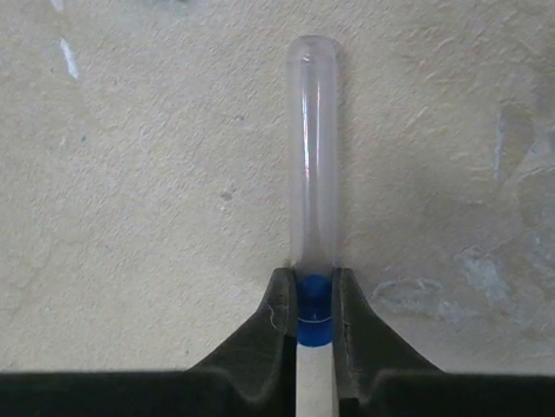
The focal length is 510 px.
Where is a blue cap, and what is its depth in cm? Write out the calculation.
Position in the image: (313, 287)
Edges: (314, 275), (314, 347)
Size in the image = 347 - 275 = 72 px
Physical size ~ 2.2 cm
Depth = focal length * physical size / size in the image = 510 * 2.2 / 72 = 15.6 cm
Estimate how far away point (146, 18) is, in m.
0.126
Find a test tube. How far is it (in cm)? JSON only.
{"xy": [313, 88], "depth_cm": 13.0}
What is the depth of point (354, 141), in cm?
13.6
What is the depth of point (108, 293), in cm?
15.7
